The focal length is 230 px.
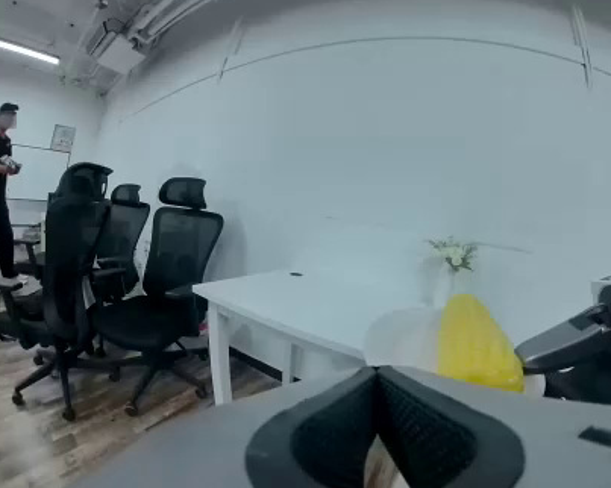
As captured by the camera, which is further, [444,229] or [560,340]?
[444,229]

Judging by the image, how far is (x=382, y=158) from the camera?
107.9 centimetres

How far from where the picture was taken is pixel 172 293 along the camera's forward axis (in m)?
1.038

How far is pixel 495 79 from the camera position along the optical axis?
30.10 inches

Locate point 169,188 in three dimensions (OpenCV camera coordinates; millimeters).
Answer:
(-900, -358, 1468)

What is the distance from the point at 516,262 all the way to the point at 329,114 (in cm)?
126.8

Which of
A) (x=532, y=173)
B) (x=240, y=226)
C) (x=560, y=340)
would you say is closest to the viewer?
(x=560, y=340)

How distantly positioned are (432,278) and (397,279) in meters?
0.171

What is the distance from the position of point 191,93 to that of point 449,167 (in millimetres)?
2412

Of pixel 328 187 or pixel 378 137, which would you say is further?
pixel 328 187

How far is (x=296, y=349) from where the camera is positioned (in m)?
1.363

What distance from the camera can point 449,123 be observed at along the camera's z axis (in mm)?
901

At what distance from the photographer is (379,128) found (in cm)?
108.7

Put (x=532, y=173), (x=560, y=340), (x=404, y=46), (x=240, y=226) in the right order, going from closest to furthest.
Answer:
(x=560, y=340) < (x=532, y=173) < (x=404, y=46) < (x=240, y=226)

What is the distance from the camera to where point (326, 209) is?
48.91 inches

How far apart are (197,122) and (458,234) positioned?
222.2cm

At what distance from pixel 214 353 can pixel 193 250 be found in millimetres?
801

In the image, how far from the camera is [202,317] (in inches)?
55.19

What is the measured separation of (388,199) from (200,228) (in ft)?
3.840

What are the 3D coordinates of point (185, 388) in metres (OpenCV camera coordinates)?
(-0.791, 0.868, 1.274)

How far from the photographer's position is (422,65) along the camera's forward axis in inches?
37.79

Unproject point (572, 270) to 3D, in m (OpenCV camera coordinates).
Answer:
(1.182, 0.108, 0.583)
